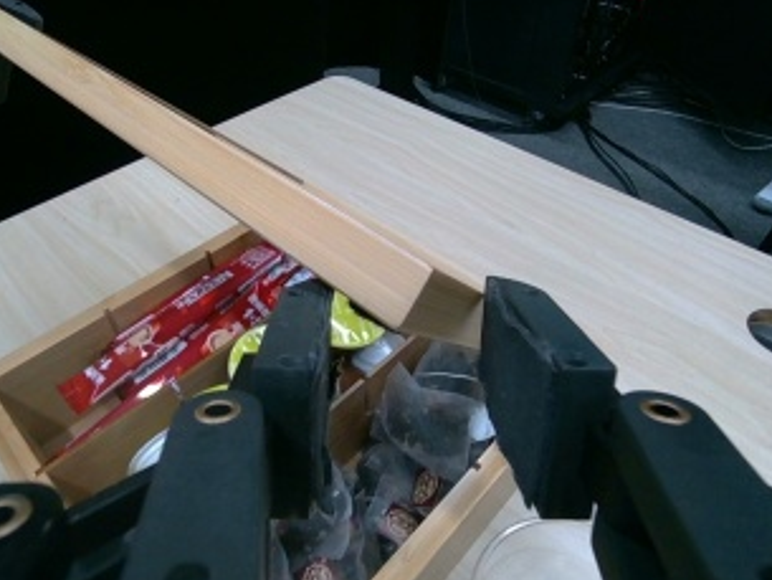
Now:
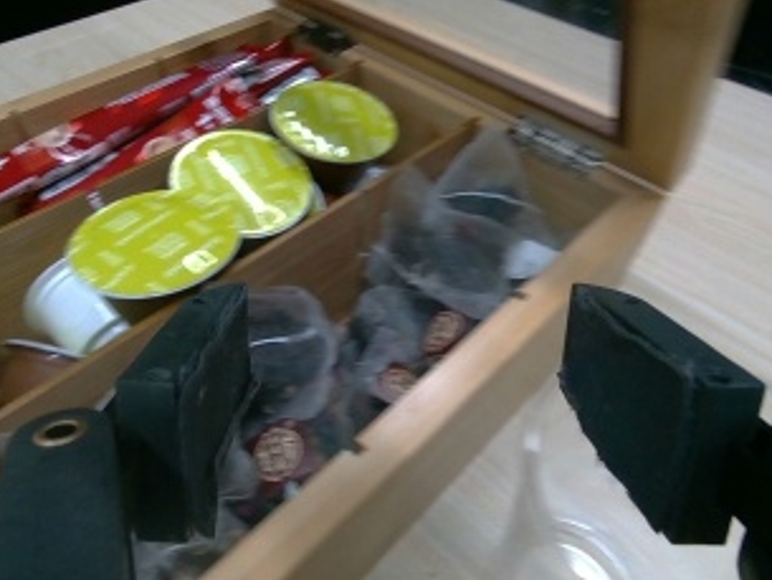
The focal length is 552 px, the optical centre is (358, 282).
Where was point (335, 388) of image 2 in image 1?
[354, 533]
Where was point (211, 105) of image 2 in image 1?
[253, 299]
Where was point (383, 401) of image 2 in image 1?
[388, 539]
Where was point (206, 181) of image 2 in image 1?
hidden
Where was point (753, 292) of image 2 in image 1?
hidden
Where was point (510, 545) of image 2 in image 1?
out of view
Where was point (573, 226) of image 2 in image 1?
hidden
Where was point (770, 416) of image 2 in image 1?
hidden
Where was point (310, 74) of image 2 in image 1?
hidden
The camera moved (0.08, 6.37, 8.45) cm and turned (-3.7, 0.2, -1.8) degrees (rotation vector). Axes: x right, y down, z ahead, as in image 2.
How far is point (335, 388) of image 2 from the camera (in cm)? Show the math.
Match in image 1: (354, 533)
Lens distortion: small
Without the rotation = (354, 533) rotated by (3.7, -0.2, 1.8) degrees = (345, 491)
Disparity in y = 491 − 388 = 103 px
Pixels from centre = 491 − 282 = 209 px
Depth = (focal length × move down − pixels from centre × move ahead) ÷ disparity = (552 × 6.37 − 209 × 8.45) ÷ 103 = (3516.24 − 1766.05) ÷ 103 = 1750.19 ÷ 103 = 17.0 cm
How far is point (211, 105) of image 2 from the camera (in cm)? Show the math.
Match in image 1: (253, 299)
Lens distortion: small
Without the rotation = (253, 299) rotated by (3.7, -0.2, 1.8) degrees = (251, 260)
Disparity in y = 260 − 105 = 155 px
Pixels from centre = 260 − 282 = -22 px
Depth = (focal length × move down − pixels from centre × move ahead) ÷ disparity = (552 × 6.37 − (-22) × 8.45) ÷ 155 = (3516.24 − (-185.9)) ÷ 155 = 3702.14 ÷ 155 = 23.9 cm
